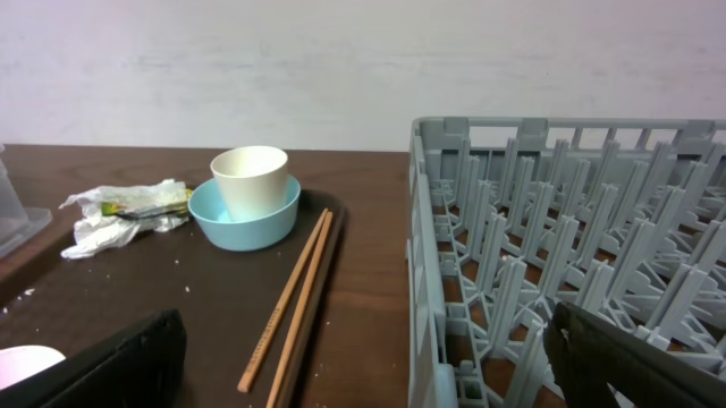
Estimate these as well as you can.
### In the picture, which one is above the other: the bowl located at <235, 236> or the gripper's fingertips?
the bowl located at <235, 236>

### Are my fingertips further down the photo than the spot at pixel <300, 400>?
no

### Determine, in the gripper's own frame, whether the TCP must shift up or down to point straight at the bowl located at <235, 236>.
down

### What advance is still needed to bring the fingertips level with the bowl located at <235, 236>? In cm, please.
24.6 cm

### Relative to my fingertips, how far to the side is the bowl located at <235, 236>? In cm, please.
12.5 cm to the left

